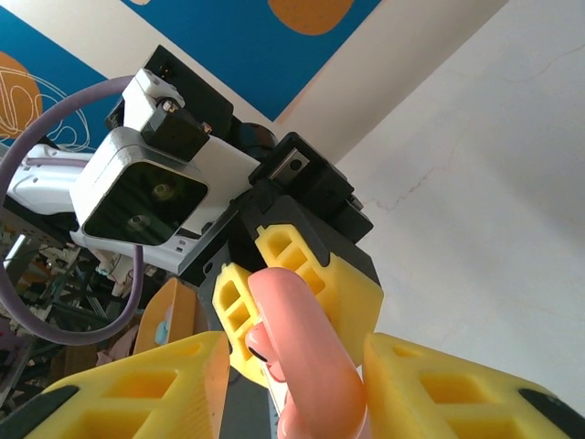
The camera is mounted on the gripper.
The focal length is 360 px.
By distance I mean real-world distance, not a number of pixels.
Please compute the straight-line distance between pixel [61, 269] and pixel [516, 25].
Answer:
around 3.898 m
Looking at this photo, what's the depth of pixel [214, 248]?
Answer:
around 0.183 m
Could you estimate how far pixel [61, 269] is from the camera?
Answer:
around 3.396 m
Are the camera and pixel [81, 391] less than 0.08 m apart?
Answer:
yep
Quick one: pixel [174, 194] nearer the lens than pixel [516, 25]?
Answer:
yep
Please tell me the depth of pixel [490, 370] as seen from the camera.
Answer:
around 0.069 m
